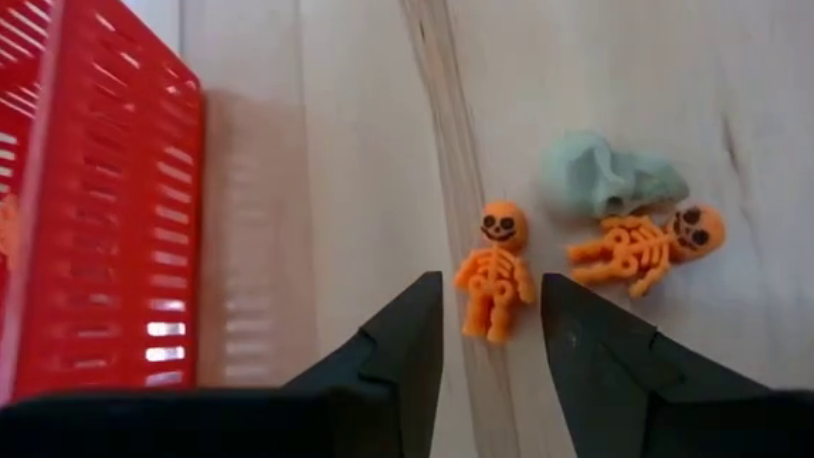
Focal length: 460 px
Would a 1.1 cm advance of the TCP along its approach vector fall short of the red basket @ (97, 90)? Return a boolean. true
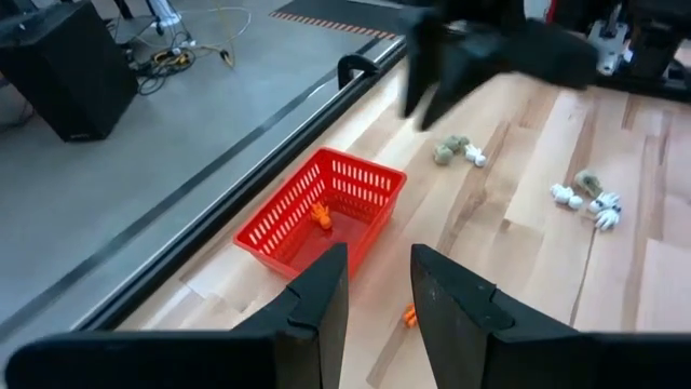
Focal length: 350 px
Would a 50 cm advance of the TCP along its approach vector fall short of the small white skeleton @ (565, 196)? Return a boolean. false
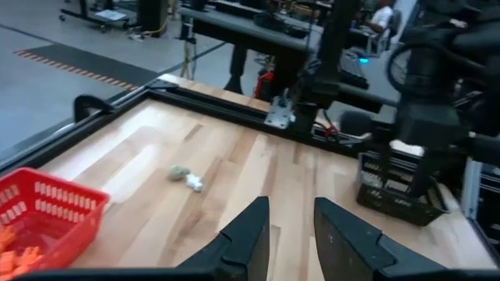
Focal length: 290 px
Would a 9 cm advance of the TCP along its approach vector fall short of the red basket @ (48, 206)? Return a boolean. true
